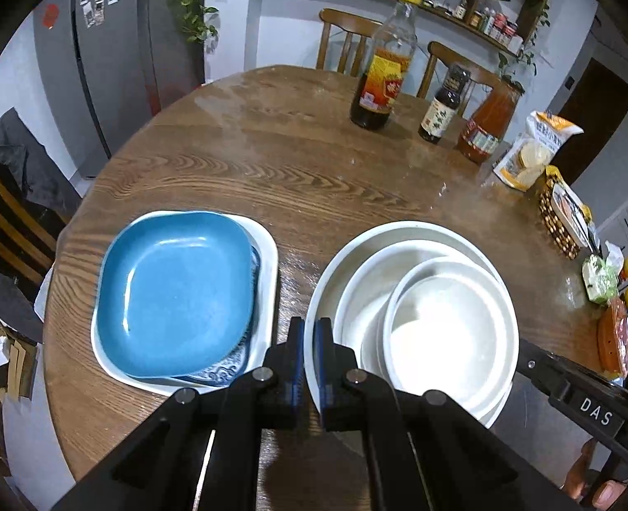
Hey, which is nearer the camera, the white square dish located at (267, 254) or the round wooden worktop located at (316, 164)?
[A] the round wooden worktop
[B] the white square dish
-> [B]
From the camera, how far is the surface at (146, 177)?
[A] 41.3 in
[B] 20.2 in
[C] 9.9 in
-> [C]
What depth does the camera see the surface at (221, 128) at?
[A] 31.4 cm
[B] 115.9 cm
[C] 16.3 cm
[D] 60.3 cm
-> [A]
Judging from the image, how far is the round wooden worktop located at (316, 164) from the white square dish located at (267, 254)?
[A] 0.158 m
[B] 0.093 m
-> [A]
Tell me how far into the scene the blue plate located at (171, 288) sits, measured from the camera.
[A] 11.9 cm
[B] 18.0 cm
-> [B]
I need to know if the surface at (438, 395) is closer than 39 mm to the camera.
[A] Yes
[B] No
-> [B]
